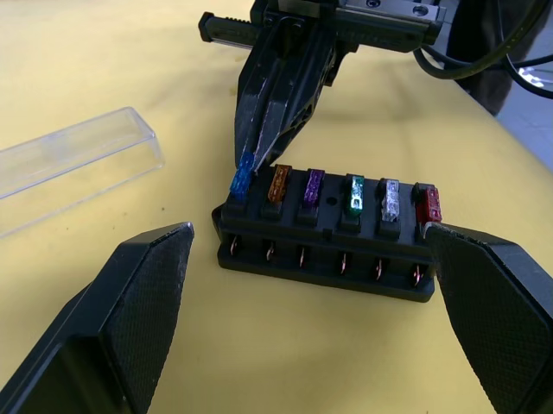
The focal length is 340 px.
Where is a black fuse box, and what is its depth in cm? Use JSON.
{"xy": [323, 246], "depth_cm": 14.1}
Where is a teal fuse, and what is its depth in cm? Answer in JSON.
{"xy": [354, 209], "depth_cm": 13.8}
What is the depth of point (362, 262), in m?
0.147
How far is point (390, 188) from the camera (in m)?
0.143
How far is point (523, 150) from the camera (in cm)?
22.1
